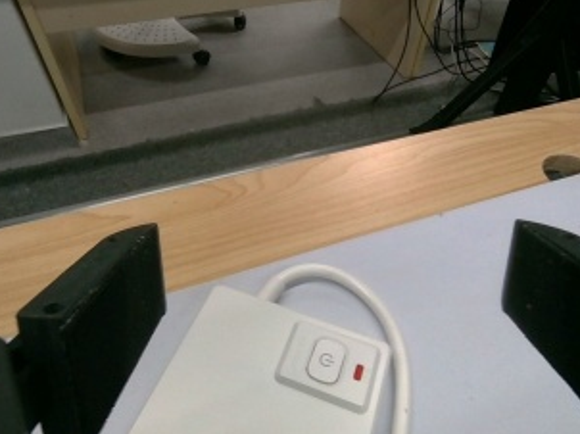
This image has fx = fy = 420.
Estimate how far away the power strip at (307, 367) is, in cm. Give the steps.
Actual size ~ 9.0 cm
Edges: (168, 367), (386, 367)
Apparent size = 386 - 168 = 218 px
Depth = focal length * actual size / apparent size = 420 * 9.0 / 218 = 17.3 cm
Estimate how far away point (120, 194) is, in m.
1.16
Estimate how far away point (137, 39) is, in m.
1.51
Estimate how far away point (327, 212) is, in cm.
29.2
